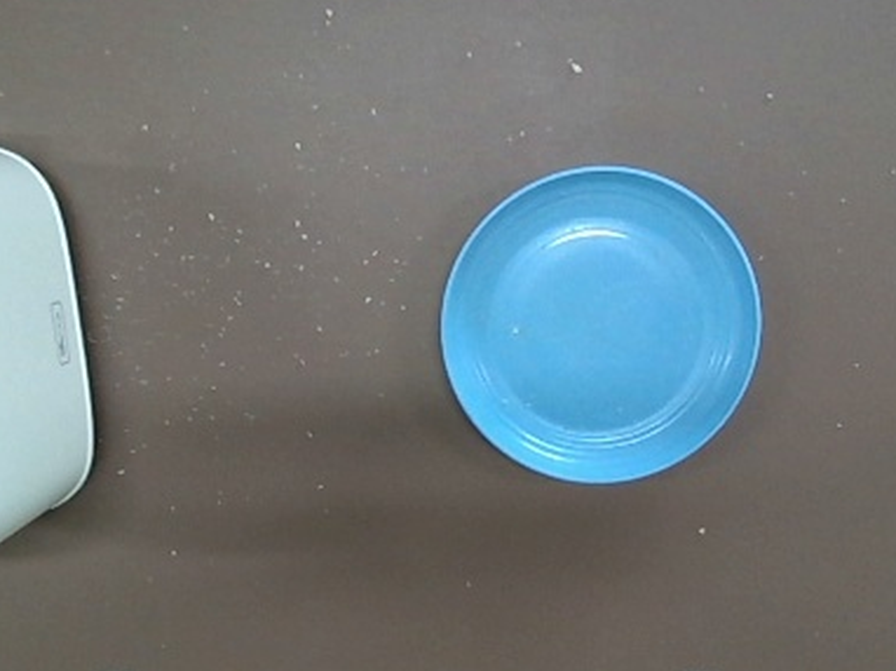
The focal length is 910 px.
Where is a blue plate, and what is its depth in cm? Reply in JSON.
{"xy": [599, 306], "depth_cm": 57.6}
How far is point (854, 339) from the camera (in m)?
0.590
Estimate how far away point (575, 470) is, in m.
0.578
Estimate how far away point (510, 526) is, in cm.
60.7
